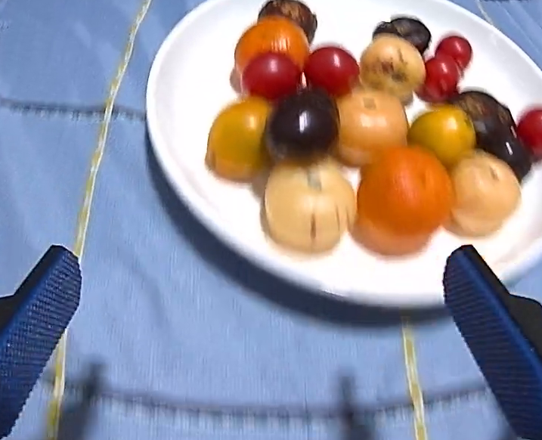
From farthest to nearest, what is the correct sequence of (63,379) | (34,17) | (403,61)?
(34,17)
(403,61)
(63,379)

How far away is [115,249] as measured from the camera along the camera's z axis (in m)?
0.222

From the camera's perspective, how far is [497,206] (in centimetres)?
21.1

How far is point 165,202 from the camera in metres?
0.239

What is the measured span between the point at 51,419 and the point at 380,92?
0.233 meters

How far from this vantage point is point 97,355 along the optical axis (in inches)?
7.60

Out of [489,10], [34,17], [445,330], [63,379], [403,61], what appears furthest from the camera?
[489,10]

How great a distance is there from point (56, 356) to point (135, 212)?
0.085 metres

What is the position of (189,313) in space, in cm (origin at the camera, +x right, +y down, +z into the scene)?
(-3.7, 4.3, 20.8)

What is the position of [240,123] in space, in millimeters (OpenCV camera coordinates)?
(-15, -46, 218)

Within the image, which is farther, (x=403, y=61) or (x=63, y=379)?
(x=403, y=61)

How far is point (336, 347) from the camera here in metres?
0.206

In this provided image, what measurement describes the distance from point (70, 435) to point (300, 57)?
0.228 meters

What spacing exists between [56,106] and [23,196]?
7.1cm

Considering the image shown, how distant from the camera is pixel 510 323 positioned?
0.274 feet

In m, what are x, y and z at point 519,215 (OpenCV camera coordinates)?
(0.137, 0.003, 0.232)

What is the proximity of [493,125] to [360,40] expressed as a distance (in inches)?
4.74

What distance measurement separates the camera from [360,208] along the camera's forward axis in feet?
0.692

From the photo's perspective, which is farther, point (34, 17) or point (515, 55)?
point (34, 17)

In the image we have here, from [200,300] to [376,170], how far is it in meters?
0.099

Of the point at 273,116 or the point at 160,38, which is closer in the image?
the point at 273,116

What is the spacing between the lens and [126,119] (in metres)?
0.268

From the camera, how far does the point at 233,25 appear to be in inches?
11.42
